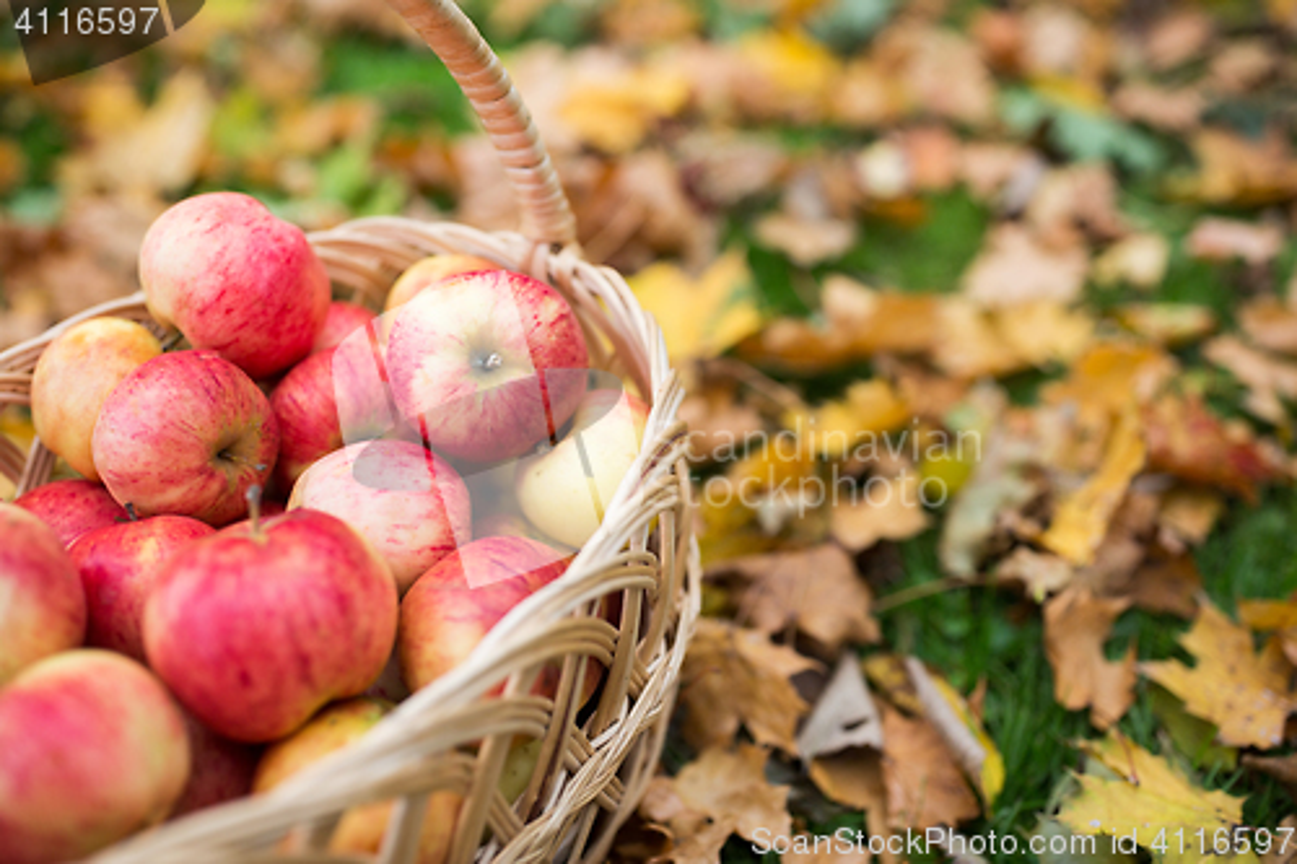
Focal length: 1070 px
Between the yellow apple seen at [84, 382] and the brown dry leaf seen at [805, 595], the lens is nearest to the yellow apple.
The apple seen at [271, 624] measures 0.071 metres across.
